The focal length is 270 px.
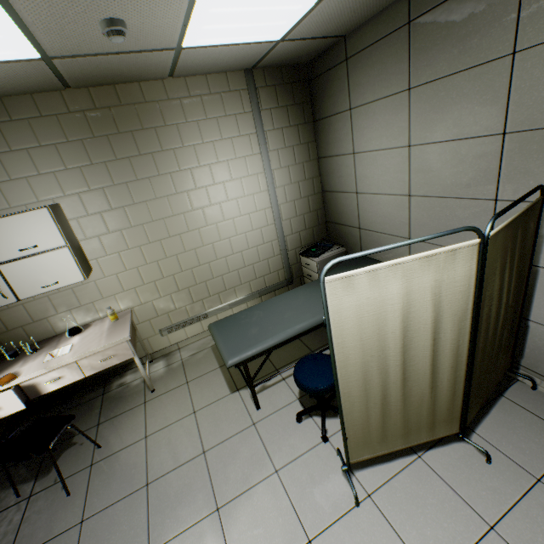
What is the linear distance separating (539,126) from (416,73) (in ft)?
3.63

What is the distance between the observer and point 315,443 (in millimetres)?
2346

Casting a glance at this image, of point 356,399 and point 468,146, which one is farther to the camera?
point 468,146

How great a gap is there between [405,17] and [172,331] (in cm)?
424

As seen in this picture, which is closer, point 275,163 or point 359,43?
point 359,43

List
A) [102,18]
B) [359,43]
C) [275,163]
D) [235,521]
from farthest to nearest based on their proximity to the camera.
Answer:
[275,163] > [359,43] > [235,521] > [102,18]

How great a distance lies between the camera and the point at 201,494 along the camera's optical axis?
7.09 ft

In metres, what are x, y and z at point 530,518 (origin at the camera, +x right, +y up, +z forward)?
(1.58, -1.51, 1.66)

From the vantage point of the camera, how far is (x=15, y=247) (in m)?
2.57

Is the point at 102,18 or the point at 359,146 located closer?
the point at 102,18

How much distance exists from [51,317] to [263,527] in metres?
3.14

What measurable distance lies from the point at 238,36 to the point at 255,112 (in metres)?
1.12

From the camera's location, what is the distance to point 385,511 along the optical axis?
6.02 feet

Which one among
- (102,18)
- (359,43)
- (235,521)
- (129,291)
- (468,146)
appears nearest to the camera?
(102,18)

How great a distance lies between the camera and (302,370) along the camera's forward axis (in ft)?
7.75

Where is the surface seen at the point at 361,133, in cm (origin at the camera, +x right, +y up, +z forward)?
(105, 162, 318)

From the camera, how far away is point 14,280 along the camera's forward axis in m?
2.64

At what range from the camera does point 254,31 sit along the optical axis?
2340 mm

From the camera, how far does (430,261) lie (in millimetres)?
1451

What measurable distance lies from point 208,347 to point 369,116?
3.55 metres

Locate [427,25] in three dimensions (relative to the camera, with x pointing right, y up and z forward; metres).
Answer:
(1.26, 2.00, 2.20)

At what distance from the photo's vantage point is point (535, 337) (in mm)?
2277

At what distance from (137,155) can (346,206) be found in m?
2.75
